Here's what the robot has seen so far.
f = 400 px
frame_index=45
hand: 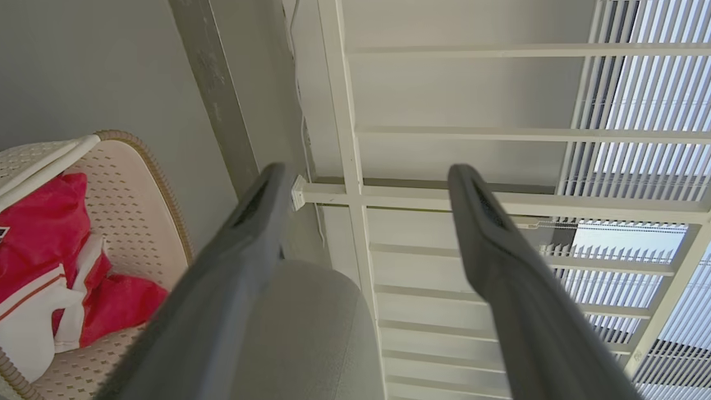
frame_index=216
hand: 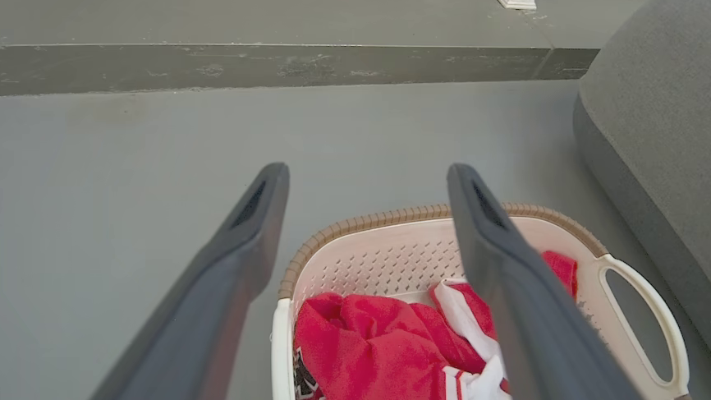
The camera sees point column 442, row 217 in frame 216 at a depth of 0.324 m.
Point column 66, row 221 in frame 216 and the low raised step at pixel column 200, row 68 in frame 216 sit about 0.234 m from each other.
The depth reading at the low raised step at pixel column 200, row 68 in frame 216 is 0.502 m.
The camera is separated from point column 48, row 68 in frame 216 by 0.446 m.
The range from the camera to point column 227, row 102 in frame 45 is 0.730 m.
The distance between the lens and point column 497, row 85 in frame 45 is 0.994 m.
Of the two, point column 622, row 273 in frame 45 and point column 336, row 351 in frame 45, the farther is point column 622, row 273 in frame 45.
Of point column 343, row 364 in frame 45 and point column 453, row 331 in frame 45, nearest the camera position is point column 343, row 364 in frame 45.
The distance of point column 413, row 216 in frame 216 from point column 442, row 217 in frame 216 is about 0.027 m.
